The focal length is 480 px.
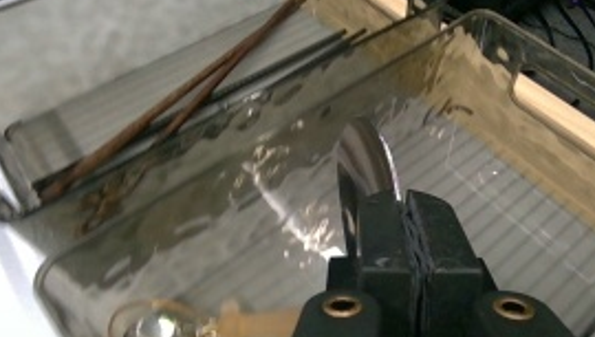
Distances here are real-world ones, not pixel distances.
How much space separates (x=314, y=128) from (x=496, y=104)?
5.04 inches

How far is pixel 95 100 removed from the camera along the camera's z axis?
0.355 meters

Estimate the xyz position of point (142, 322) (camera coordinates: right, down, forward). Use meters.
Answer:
(-0.077, 0.077, 0.245)

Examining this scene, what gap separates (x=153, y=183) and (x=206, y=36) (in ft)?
0.618

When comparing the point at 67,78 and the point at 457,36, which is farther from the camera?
the point at 67,78

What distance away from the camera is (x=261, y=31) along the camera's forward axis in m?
0.378

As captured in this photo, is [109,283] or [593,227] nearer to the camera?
[109,283]

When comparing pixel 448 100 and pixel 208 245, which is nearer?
pixel 208 245

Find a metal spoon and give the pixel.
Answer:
(366, 164)

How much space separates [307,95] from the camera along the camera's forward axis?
25.8 cm

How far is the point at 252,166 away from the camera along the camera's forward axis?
0.759 feet

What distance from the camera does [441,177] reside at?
28.8 centimetres

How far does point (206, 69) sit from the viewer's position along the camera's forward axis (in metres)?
0.352

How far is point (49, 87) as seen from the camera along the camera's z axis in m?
0.344

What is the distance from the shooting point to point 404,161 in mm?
298

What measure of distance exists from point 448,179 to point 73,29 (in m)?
0.257

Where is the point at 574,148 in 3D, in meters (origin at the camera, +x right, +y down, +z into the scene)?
(0.159, -0.012, 0.260)

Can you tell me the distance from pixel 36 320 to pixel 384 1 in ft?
1.005
